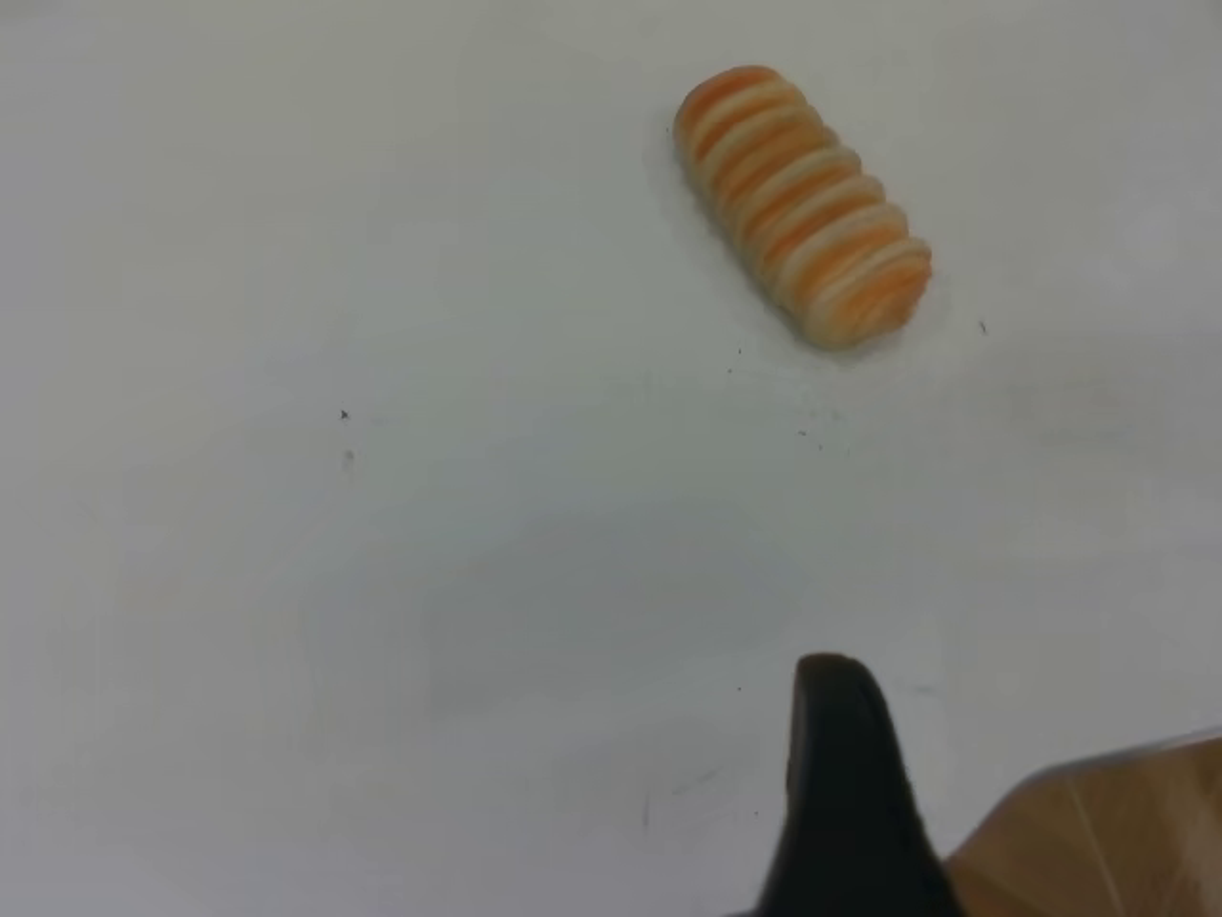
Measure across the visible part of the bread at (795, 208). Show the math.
Actual span ≈ 6.2 cm
Opposite edges: (740, 255), (856, 159)
Apparent span = √((856 - 740)² + (255 - 159)²) = 151 px
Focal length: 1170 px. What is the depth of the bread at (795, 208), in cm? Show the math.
Depth = focal length · actual span / apparent span = 1170 · 6.2 / 151 = 48.0 cm
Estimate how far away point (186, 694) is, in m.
0.445
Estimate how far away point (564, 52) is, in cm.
58.3
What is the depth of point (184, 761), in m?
0.433
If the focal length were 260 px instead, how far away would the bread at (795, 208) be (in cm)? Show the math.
Depth = focal length · actual span / apparent span = 260 · 6.2 / 151 = 10.7 cm
